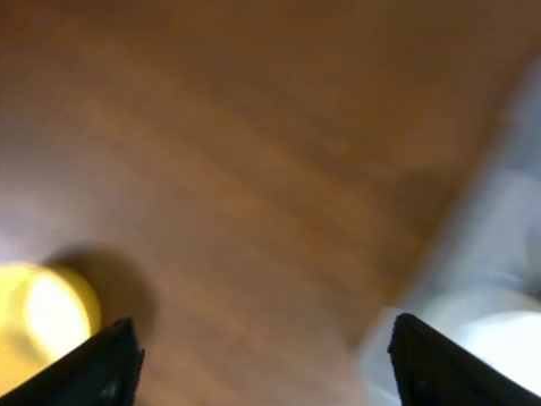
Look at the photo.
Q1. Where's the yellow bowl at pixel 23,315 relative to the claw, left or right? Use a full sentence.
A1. From the hand's current position, the yellow bowl at pixel 23,315 is to the left.

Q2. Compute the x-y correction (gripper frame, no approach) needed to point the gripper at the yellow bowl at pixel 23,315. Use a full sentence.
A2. It's 23.7cm to the left and 17.8cm down in the gripper's frame.

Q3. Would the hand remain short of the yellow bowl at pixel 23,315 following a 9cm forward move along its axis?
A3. yes

